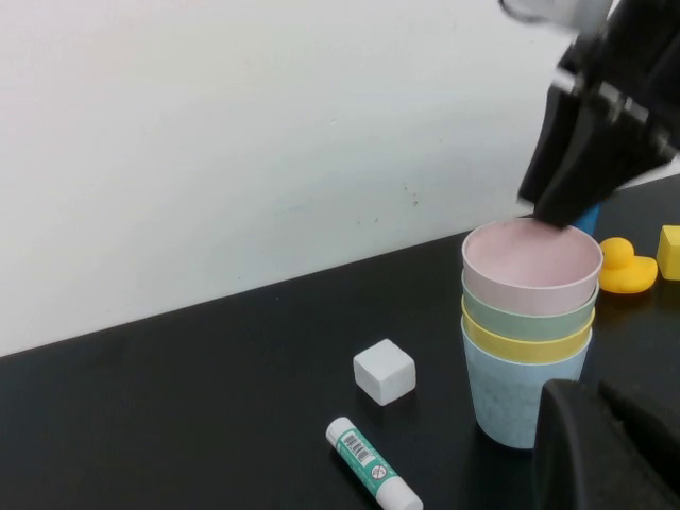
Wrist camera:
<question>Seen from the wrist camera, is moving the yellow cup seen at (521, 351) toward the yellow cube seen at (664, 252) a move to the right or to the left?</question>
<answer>right</answer>
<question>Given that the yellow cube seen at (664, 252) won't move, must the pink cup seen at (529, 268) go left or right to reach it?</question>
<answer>right</answer>
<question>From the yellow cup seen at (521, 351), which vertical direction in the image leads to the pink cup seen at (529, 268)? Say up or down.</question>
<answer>up</answer>
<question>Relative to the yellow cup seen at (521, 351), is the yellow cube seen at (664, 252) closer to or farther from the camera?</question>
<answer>farther</answer>
